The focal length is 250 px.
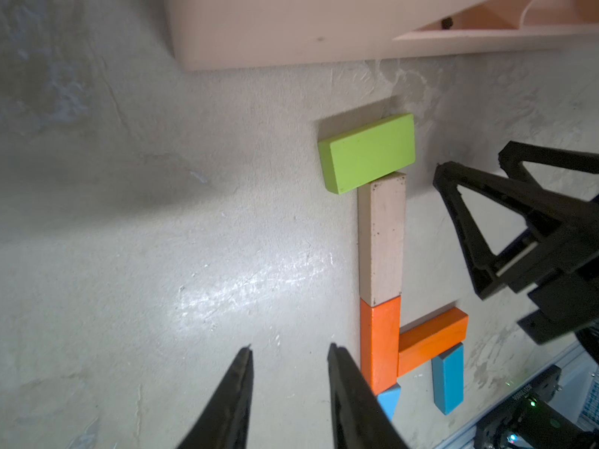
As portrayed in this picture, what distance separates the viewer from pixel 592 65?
0.751 ft

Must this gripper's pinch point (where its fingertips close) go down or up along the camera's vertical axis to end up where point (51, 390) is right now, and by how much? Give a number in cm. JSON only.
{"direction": "down", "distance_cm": 2.8}

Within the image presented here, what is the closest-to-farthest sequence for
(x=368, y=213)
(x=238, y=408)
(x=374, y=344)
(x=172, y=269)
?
(x=238, y=408) → (x=172, y=269) → (x=368, y=213) → (x=374, y=344)

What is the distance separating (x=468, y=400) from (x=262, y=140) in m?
0.401

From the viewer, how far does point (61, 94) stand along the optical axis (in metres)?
0.094

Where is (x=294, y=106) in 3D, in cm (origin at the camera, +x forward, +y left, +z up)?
(13.1, 0.3, 5.8)

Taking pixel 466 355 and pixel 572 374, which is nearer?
pixel 466 355

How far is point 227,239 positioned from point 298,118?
72 millimetres

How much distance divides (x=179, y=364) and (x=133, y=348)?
2.7 cm

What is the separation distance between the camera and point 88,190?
0.349ft

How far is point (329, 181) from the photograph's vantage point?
0.146 m

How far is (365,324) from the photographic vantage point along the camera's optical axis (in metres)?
0.197

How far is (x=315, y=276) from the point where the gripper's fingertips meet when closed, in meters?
0.076

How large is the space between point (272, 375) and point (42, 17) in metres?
0.205

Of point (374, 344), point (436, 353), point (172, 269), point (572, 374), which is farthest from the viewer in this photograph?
point (572, 374)

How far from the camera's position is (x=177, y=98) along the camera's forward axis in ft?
0.359

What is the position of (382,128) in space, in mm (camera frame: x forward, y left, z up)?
(142, -47, 51)

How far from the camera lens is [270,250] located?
15.0 centimetres

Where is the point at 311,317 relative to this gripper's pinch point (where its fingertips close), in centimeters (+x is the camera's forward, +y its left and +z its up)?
(8.2, -0.9, -1.3)

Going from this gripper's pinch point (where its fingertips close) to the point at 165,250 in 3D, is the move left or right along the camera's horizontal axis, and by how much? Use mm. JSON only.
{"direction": "left", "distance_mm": 67}

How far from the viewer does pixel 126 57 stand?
99mm

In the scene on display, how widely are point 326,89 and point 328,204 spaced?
6.1 cm

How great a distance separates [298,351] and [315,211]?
98mm

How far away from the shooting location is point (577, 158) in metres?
0.173

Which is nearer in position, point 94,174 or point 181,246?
point 94,174

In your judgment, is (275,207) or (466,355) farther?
(466,355)

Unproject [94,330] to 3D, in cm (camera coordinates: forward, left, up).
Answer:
(12.4, 10.1, -4.9)
